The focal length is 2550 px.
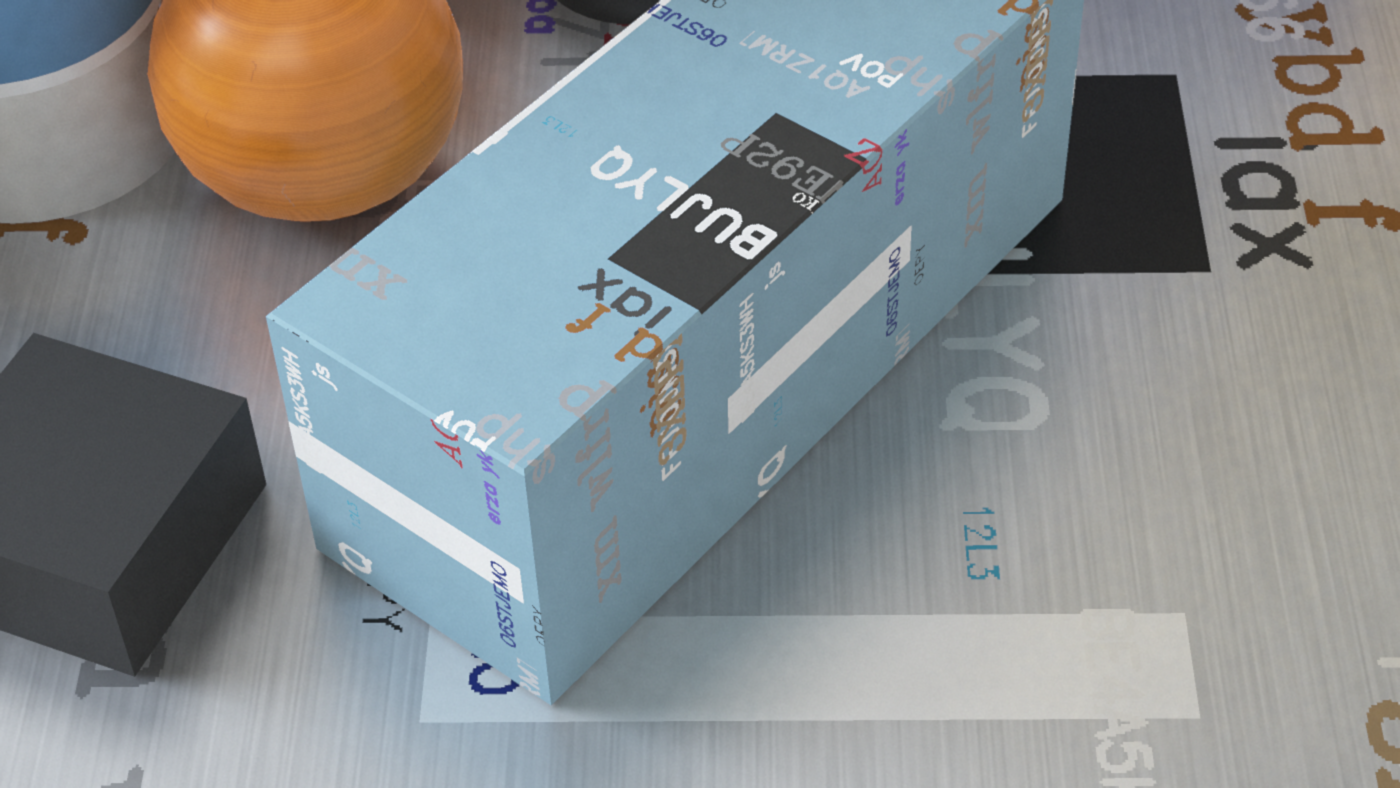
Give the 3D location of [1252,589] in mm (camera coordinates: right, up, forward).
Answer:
(117, -41, 537)

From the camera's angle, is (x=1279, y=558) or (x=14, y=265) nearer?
(x=1279, y=558)

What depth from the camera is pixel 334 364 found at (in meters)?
0.490

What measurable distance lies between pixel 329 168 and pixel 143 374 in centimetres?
6.8

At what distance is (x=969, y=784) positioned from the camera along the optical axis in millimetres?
506

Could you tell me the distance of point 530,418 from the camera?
0.476 m

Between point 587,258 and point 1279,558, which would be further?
point 1279,558

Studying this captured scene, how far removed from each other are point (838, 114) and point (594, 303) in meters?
0.073

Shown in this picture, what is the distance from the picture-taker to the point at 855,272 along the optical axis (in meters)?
0.542

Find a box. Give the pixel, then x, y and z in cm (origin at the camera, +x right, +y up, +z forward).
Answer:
[658, 301], at (-0.8, 1.8, 49.6)

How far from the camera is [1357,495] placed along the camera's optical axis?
1.817ft

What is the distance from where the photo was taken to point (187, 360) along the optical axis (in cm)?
59.0

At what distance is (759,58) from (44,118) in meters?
0.177

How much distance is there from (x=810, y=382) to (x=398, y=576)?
98 millimetres

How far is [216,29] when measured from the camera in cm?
57.4

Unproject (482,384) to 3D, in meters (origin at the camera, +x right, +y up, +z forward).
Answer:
(-0.041, 0.002, 0.482)

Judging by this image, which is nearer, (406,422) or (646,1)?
(406,422)

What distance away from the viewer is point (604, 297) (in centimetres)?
49.7
